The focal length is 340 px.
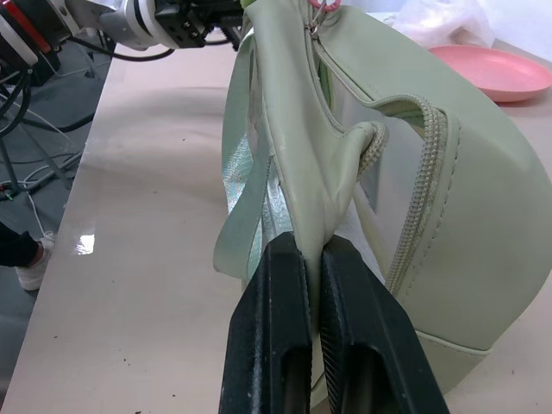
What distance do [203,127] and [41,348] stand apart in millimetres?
276

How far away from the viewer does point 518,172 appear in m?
0.09

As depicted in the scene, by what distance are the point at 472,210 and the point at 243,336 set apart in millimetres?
68

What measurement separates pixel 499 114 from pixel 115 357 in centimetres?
22.7

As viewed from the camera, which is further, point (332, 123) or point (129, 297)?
point (129, 297)

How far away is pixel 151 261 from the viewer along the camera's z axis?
259 millimetres

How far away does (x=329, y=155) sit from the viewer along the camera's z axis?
0.320ft

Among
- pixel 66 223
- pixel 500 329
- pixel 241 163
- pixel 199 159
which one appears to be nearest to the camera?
pixel 500 329

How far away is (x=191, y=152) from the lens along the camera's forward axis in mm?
368

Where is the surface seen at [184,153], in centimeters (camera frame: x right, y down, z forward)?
(-9.5, -5.5, 36.5)

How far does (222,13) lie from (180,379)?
0.28 metres

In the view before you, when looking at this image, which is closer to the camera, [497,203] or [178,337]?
[497,203]

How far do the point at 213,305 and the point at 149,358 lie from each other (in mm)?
50

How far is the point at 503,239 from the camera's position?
0.305ft

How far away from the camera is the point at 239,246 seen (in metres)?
0.16

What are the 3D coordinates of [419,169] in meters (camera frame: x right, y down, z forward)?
(0.037, -0.009, 0.087)

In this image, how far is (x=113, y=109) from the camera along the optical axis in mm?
434

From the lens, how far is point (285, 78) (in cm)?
11.1

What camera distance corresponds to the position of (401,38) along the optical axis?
14.9cm

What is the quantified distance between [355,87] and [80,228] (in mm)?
254

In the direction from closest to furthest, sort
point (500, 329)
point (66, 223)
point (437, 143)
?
point (437, 143) < point (500, 329) < point (66, 223)

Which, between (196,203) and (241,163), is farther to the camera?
(196,203)

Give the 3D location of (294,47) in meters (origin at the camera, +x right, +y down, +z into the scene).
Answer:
(0.009, -0.063, 0.135)
